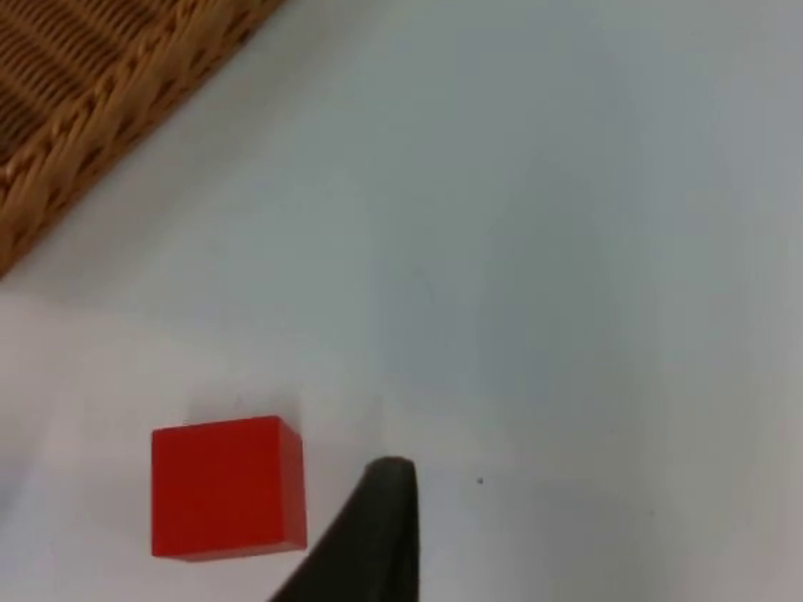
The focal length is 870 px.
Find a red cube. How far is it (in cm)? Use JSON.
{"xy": [226, 476], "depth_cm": 32.7}
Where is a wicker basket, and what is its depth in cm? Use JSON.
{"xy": [125, 7], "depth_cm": 44.8}
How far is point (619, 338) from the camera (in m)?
0.394
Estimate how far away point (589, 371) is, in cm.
38.9
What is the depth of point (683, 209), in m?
0.416
